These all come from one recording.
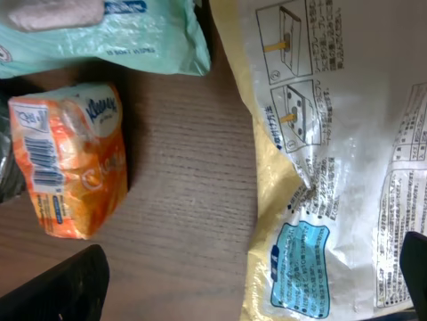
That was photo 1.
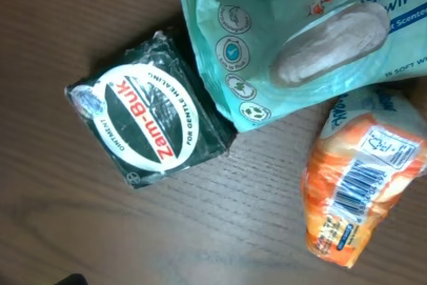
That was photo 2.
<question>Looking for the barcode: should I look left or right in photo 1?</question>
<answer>Left</answer>
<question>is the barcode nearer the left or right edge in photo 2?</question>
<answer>Right</answer>
